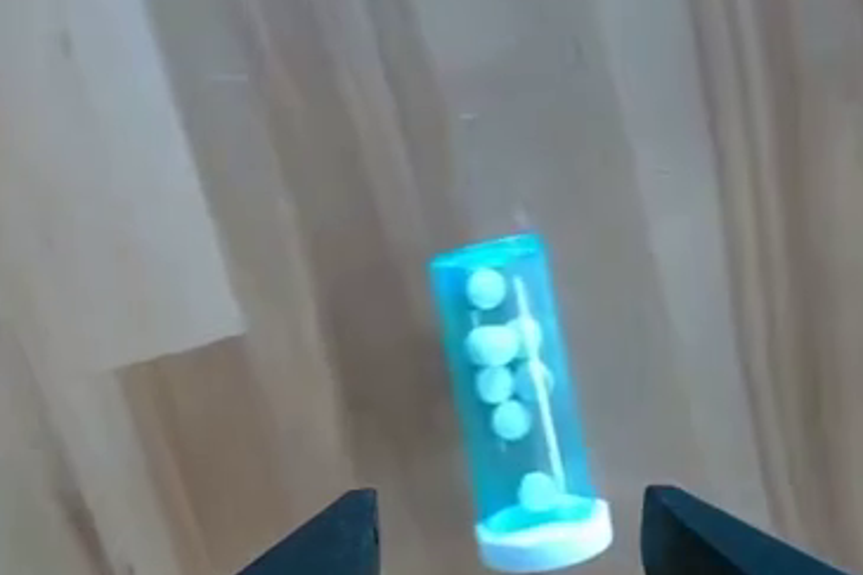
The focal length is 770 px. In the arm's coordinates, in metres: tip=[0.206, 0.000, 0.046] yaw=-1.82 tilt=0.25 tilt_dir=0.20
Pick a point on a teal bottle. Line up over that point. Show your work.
Teal bottle: pixel (511, 405)
Where the gripper would land: (530, 436)
Error right in the picture ≈ -0.005 m
Error up in the picture ≈ 0.007 m
Picture right, in the arm's axes = (cos(yaw), sin(yaw)) = (cos(-1.82), sin(-1.82)) = (-0.247, -0.969)
Picture up, in the arm's axes = (-sin(yaw), cos(yaw)) = (0.969, -0.247)
Move = error right · picture right + error up · picture up = -0.005 · (-0.247, -0.969) + 0.007 · (0.969, -0.247) = (0.008, 0.003) m
Goal = tip + move = (0.206, 0.000) + (0.008, 0.003) = (0.214, 0.003) m
Distance to move = √(0.008² + 0.003²) = 0.009 m
Lined up before the move (within 0.02 m)? 0.009 < 0.02, so yes
